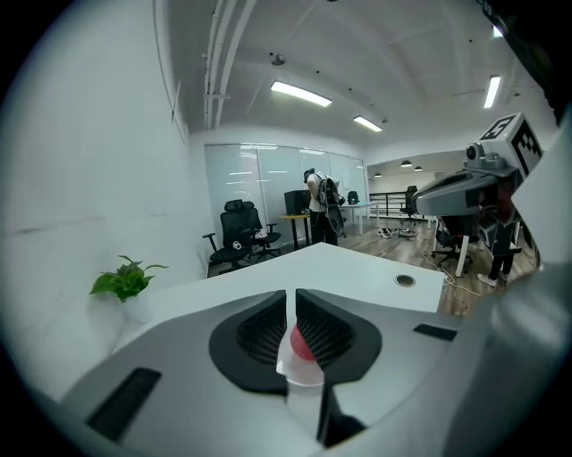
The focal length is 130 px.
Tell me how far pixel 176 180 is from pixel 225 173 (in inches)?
54.91

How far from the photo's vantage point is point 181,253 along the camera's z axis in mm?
1023

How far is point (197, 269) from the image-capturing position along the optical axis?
147.0cm

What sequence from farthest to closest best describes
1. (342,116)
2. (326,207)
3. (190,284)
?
(342,116)
(326,207)
(190,284)

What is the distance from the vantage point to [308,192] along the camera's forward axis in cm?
259.3

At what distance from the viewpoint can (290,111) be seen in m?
2.720

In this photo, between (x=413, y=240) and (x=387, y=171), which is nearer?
(x=413, y=240)

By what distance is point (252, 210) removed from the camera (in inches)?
104.01

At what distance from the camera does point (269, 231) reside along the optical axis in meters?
2.969

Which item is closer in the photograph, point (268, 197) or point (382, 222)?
point (268, 197)

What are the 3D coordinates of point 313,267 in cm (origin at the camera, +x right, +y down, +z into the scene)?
(10.1, 16.2, 52.3)

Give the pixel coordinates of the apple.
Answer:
[302,345]

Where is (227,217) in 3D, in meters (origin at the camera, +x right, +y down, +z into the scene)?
(-1.015, -0.163, 2.137)

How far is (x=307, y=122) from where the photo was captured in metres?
3.101

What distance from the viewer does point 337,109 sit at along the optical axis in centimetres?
279.7

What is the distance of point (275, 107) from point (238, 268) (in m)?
3.509

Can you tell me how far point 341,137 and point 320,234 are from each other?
12.447 ft

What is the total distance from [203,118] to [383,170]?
6.215 meters
